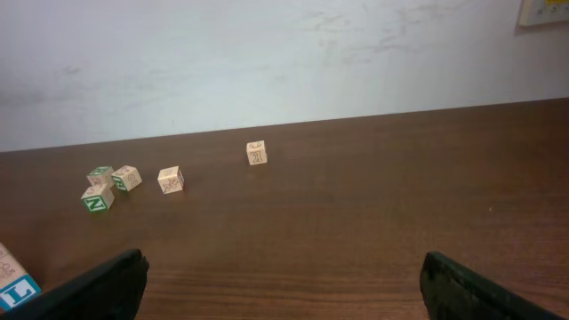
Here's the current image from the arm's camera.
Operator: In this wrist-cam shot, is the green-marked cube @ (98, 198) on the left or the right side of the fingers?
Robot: Left.
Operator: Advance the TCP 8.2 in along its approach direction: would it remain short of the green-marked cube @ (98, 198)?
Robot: Yes.
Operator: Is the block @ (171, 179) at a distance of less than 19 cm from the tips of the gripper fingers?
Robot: No.
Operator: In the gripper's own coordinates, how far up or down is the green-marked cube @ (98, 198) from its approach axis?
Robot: 6.4 in down.
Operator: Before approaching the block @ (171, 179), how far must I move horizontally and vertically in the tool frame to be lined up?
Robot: 6.9 in left, then 5.6 in down.
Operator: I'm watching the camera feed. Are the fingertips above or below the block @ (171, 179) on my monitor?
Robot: Below.
